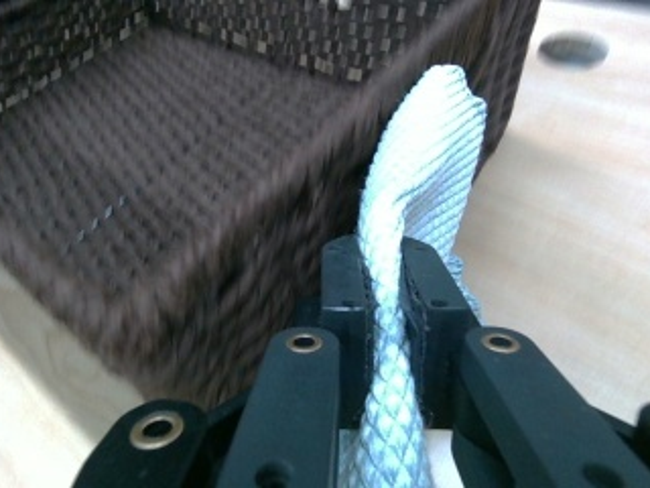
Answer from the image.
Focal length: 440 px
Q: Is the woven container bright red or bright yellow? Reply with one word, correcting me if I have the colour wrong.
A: Brown
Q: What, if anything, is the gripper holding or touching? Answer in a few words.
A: A pale blue textured cloth
Q: Farther one, the spot at (291, 23) or the spot at (521, 403)?
A: The spot at (291, 23).
Q: Where along the depth axis is the spot at (644, 401), counting from the camera?
A: 178 mm.
Q: The pale cloth seen at (413, 184) and the spot at (13, 322): which is further from the camera?
A: The spot at (13, 322).
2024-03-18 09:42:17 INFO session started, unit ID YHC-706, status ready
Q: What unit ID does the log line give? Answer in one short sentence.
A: The unit ID in the log line is YHC-706.
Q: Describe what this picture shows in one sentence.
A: A black gripper holds a pale blue textured cloth beside a dark brown woven basket on a light wooden surface.
